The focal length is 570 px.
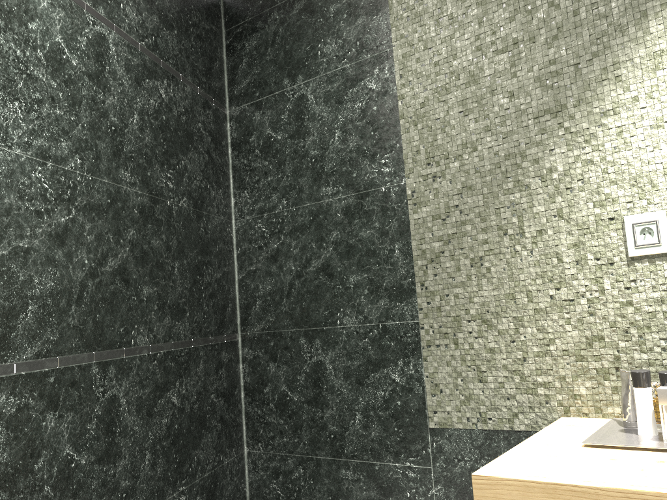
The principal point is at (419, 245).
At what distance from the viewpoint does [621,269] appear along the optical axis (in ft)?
5.89

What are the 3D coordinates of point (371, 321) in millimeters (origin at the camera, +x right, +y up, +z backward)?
(-193, -311, -2323)

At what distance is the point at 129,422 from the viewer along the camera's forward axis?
1.86m

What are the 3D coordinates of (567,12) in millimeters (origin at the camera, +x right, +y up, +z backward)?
(505, 790, -1927)

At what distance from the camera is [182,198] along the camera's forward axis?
2344 mm

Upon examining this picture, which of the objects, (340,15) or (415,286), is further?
(340,15)

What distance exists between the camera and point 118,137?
1954mm

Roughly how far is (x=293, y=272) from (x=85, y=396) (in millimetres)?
1045

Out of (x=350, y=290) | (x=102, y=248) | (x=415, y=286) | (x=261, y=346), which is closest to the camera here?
(x=102, y=248)

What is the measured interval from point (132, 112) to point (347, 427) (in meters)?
1.47

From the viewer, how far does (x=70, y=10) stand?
5.80ft

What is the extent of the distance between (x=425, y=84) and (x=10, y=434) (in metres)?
1.71

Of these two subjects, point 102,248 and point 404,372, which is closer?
point 102,248

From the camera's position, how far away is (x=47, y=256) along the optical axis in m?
1.58

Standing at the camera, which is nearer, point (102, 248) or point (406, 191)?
point (102, 248)

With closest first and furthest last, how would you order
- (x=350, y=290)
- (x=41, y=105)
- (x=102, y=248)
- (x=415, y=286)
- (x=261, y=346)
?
1. (x=41, y=105)
2. (x=102, y=248)
3. (x=415, y=286)
4. (x=350, y=290)
5. (x=261, y=346)

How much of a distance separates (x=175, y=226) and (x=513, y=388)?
1449 mm

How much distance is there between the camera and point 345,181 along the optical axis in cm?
243

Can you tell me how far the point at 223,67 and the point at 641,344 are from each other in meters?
2.35

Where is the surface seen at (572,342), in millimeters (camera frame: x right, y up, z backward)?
(503, -319, -1868)

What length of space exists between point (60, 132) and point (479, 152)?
134cm

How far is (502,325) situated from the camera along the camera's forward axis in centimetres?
200

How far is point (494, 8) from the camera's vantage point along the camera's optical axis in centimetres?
208
